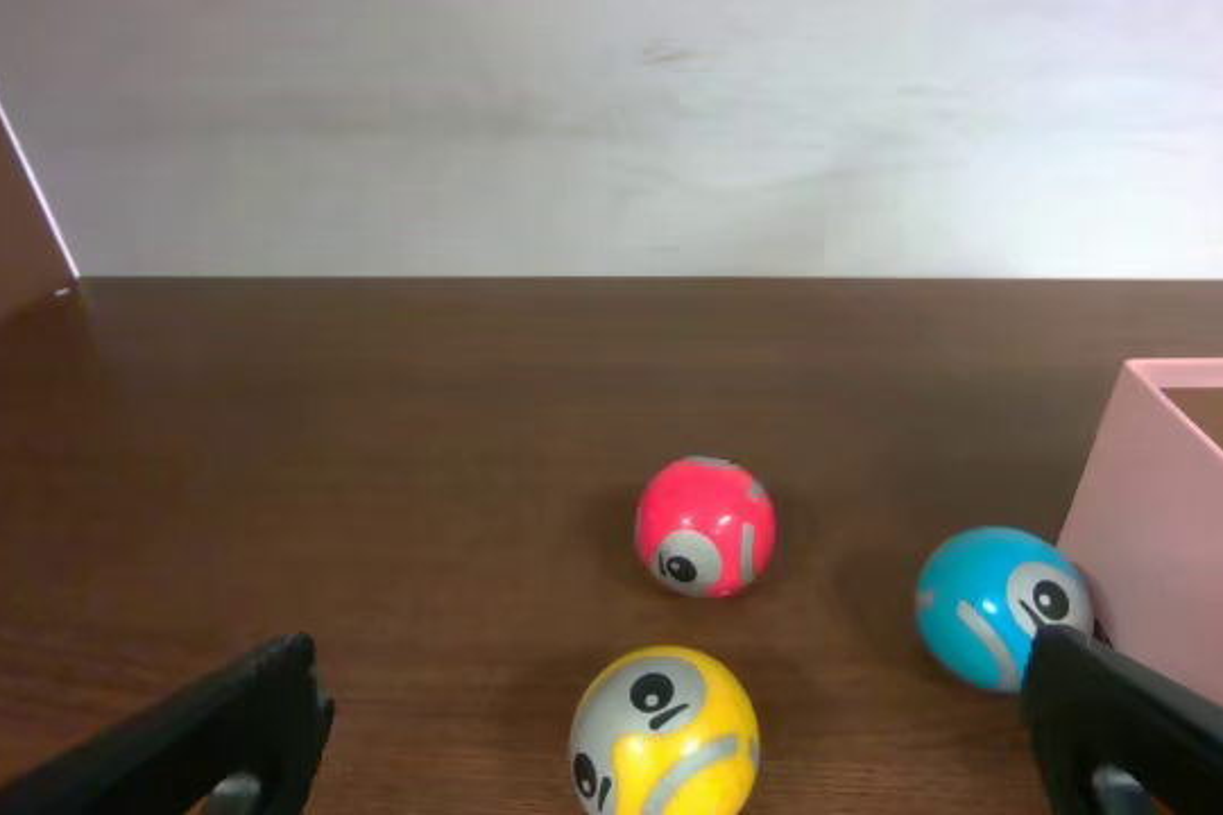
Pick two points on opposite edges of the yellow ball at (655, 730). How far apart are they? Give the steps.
Actual size ≈ 5.4 cm
Endpoints: (571, 730), (757, 730)
Size in the image = 757 - 571 = 186 px
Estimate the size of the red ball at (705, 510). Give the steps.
Actual size ≈ 5.6 cm
Endpoints: (705, 458), (705, 596)
Size in the image = 596 - 458 = 138 px
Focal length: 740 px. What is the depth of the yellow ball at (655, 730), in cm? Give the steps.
Depth = focal length * actual size / size in the image = 740 * 5.4 / 186 = 21.5 cm
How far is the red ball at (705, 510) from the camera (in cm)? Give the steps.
Depth = focal length * actual size / size in the image = 740 * 5.6 / 138 = 30.0 cm
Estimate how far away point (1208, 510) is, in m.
0.231
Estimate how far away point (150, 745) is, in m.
0.065
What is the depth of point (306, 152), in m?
0.578
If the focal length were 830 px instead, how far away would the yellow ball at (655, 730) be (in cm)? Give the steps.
Depth = focal length * actual size / size in the image = 830 * 5.4 / 186 = 24.1 cm
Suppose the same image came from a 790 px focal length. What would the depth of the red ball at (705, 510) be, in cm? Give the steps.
Depth = focal length * actual size / size in the image = 790 * 5.6 / 138 = 32.1 cm
